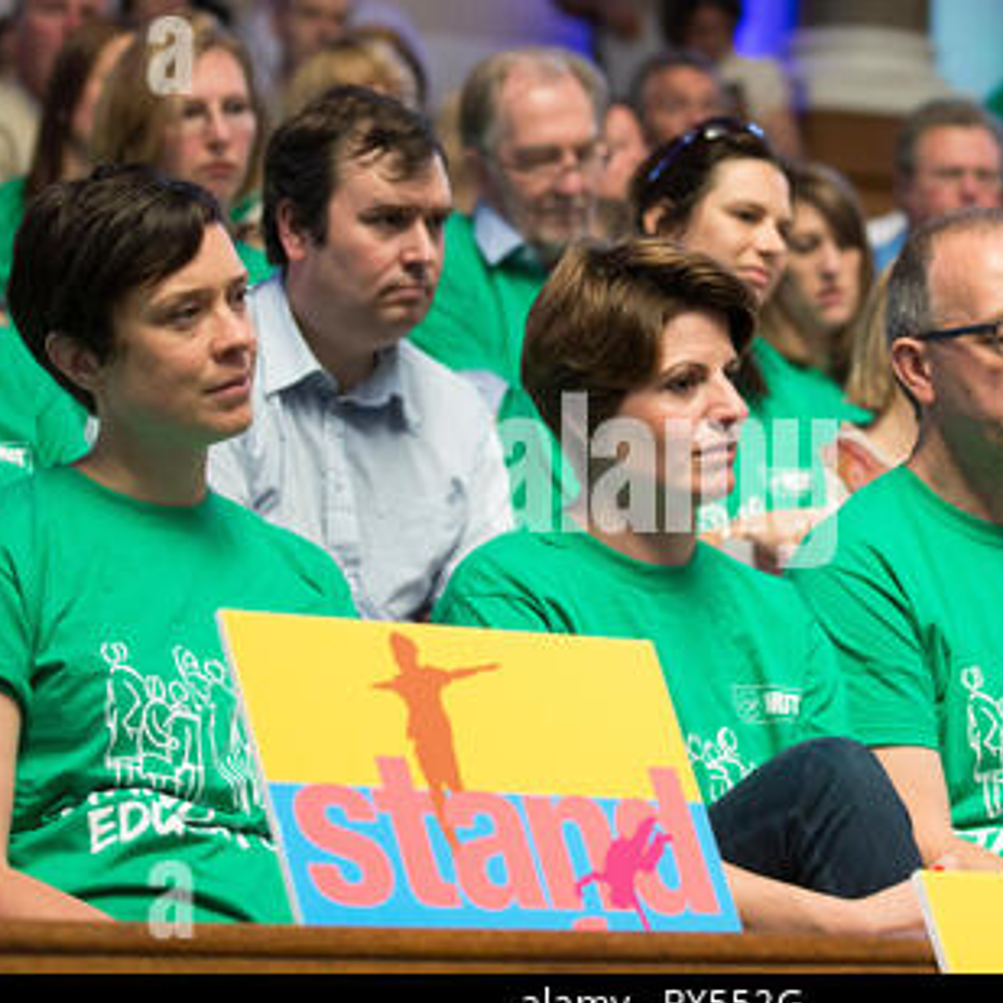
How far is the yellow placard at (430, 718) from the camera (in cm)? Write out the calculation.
Opposite edges: (240, 697), (676, 715)
Physical size ≈ 35.7 cm
Apparent size = √((676 − 240)² + (715 − 697)²) = 436 px
Focal length ≈ 5080 px
Distance = focal length × physical size / apparent size = 5080 × 35.7 / 436 = 416.0 cm
